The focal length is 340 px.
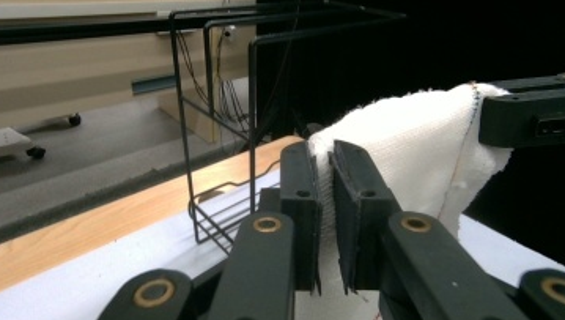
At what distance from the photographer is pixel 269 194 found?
9.7 centimetres

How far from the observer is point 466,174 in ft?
0.536

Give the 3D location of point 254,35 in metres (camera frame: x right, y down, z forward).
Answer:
(-0.139, -0.614, 1.669)

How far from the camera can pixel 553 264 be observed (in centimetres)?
42.7

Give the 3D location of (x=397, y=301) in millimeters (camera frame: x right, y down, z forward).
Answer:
(24, 29, 71)

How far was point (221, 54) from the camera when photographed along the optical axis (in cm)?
159.8

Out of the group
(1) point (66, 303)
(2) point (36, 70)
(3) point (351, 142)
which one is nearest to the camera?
(3) point (351, 142)

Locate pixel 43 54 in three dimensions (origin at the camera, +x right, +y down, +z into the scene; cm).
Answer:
(-81.4, -36.0, 115.5)

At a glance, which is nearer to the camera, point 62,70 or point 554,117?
point 554,117

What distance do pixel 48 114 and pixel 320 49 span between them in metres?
1.096

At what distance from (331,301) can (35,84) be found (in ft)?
4.673

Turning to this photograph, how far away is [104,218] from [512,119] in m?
0.478

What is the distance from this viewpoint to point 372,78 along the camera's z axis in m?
1.363

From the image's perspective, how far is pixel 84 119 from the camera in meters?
1.941

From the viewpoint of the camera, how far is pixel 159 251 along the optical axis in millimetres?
402

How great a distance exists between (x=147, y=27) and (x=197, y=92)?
573 mm

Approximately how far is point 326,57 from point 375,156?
4.772ft

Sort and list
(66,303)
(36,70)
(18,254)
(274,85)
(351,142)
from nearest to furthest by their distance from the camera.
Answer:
1. (351,142)
2. (66,303)
3. (18,254)
4. (36,70)
5. (274,85)

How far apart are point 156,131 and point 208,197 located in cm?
150.7

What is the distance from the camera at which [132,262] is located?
1.266ft

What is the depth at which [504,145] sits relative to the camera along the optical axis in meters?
0.156

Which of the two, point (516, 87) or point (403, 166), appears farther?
point (516, 87)

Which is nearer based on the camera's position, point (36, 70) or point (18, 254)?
point (18, 254)
